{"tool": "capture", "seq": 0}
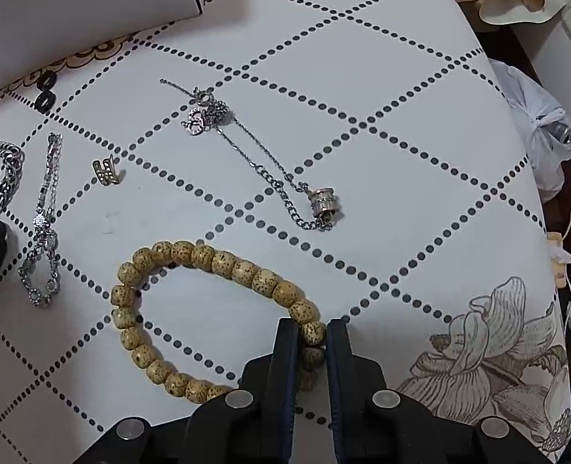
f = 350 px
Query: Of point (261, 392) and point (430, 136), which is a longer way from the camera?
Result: point (430, 136)
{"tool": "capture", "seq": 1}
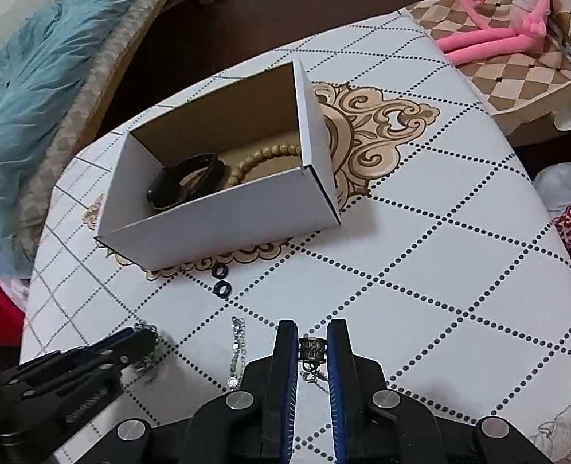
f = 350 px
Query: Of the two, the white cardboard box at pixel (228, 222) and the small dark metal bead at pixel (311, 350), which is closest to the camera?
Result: the small dark metal bead
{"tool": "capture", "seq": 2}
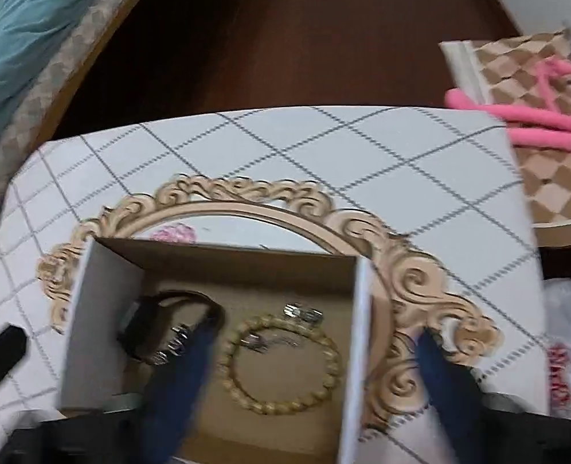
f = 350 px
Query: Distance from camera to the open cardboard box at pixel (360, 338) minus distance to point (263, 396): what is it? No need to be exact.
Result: -62 mm
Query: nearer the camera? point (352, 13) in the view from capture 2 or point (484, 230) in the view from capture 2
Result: point (484, 230) in the view from capture 2
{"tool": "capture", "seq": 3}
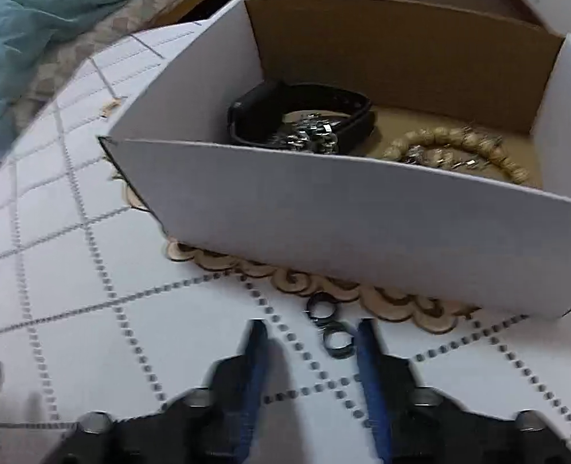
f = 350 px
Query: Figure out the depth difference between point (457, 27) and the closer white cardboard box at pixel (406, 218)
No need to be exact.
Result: 45 mm
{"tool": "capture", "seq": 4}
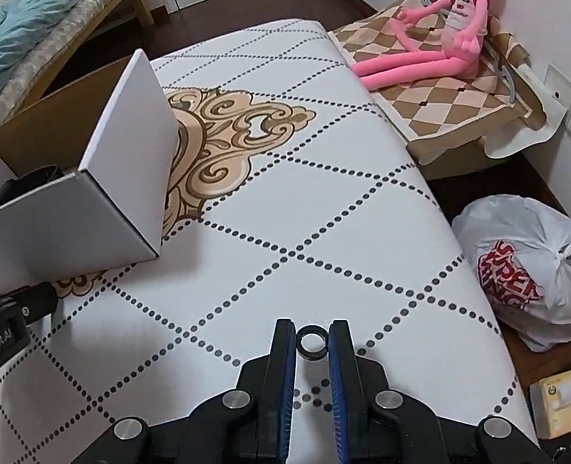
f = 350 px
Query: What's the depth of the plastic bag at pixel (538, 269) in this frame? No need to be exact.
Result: 376 mm
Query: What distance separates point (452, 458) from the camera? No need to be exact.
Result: 57 mm
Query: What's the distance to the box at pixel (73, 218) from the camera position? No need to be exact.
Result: 149 mm
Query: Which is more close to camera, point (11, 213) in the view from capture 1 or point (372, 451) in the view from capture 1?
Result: point (372, 451) in the view from capture 1
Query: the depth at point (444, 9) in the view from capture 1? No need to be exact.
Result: 656 mm
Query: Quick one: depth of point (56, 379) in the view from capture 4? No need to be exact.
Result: 154 mm
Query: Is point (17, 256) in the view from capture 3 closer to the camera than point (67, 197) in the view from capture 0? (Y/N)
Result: N
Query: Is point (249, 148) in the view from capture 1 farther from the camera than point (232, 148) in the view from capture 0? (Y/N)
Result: Y
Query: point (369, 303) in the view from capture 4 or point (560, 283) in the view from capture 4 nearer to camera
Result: point (369, 303) in the view from capture 4
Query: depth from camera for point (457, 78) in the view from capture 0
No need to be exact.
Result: 145 mm
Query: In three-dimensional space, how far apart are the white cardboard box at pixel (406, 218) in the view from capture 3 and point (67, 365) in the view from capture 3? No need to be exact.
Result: 163 mm
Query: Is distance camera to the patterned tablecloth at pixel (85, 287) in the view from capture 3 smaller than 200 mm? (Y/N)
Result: Y
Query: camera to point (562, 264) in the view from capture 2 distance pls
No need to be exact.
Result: 560 mm
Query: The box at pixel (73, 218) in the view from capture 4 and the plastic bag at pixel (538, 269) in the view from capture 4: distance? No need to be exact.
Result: 491 mm
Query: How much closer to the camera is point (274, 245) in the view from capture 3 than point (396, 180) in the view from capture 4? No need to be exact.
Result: 48 mm
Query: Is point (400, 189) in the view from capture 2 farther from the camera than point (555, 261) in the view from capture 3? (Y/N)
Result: Y
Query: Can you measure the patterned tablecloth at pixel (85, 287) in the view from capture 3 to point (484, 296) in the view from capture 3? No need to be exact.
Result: 186 mm
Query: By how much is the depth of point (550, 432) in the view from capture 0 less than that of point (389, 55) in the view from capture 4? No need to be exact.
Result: 509 mm
